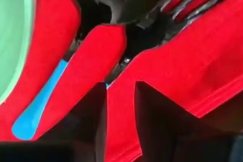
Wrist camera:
up/down move to align with the fork @ (171, 27) (tool frame): 27 mm up
required lateral move for the fork @ (171, 27): right
the fork @ (171, 27) forward separation from the fingertips along the gripper's axis: 14 mm
